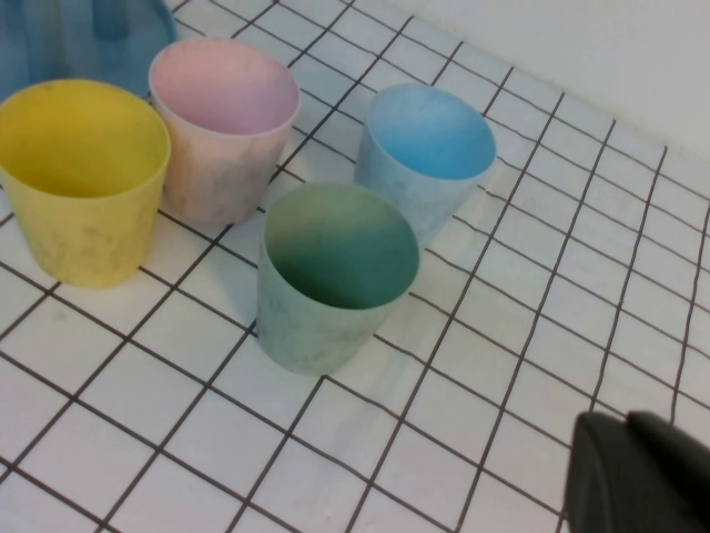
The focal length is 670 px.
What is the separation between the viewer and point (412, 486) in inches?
13.51

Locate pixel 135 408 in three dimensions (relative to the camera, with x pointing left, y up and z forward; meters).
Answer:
(0.105, -0.062, 0.328)

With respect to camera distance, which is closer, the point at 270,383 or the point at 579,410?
the point at 270,383

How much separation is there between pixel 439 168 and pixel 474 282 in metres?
0.08

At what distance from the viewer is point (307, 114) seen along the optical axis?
0.48 metres

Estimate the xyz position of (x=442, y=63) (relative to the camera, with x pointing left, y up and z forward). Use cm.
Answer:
(-7.4, 17.9, 55.7)

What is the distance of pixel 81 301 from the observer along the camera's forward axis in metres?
0.35

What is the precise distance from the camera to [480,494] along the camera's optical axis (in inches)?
13.81

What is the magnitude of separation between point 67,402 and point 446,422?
19.4cm

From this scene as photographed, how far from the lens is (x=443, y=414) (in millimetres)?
371

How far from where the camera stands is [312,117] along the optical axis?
48.2 centimetres

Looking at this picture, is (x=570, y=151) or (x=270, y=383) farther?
(x=570, y=151)

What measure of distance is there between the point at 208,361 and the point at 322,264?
3.14 inches

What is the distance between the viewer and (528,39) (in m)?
0.57

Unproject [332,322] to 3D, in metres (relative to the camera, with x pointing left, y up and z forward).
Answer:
(0.009, -0.018, 0.297)

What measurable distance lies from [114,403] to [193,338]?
52 mm

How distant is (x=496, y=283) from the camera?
0.44 meters

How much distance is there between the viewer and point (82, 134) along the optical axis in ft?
1.11

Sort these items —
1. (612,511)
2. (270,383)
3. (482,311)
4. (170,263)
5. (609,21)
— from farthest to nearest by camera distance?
(609,21) > (482,311) > (170,263) > (270,383) > (612,511)

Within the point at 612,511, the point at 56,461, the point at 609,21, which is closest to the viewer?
the point at 612,511

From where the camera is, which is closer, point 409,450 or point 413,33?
point 409,450

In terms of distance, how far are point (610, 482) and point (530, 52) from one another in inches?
21.32

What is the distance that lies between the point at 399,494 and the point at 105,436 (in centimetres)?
14.5
